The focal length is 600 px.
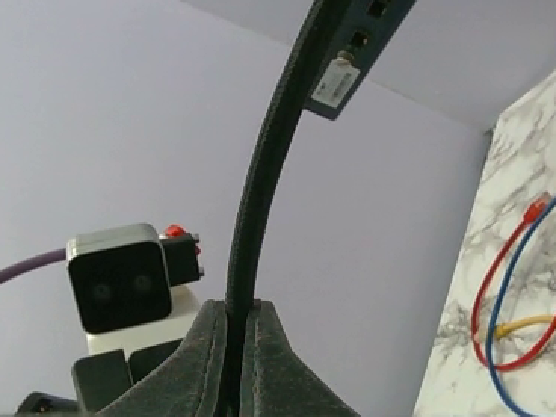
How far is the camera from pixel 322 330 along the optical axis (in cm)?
80.3

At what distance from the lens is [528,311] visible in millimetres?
593

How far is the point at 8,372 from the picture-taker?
70.6cm

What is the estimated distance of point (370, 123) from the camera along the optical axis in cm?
92.8

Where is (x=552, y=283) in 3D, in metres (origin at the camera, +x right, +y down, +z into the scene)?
(0.267, 0.073, 0.577)

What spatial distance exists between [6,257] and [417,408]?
55.9cm

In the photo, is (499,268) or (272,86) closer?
(499,268)

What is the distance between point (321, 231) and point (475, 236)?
0.210 meters

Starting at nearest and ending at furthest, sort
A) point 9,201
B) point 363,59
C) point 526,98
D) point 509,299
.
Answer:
point 363,59 < point 509,299 < point 9,201 < point 526,98

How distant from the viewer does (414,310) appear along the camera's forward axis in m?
0.838

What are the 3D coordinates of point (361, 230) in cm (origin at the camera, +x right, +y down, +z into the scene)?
(12.1, 3.3, 86.3)

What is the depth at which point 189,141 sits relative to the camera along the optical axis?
0.857m

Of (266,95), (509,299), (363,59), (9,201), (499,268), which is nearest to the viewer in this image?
(363,59)

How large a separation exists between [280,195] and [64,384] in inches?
15.06

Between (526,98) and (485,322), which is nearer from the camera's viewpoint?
(485,322)

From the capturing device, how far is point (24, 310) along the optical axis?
0.735 meters

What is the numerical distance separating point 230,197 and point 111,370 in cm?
61.4

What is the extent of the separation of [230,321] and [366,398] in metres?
0.707

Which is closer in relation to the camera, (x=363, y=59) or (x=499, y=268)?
(x=363, y=59)

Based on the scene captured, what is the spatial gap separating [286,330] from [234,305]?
0.677m

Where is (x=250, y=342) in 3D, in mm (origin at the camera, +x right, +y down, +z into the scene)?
(-5, 26, 112)

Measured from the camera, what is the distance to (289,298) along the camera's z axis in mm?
809

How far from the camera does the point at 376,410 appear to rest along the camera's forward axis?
0.780 metres
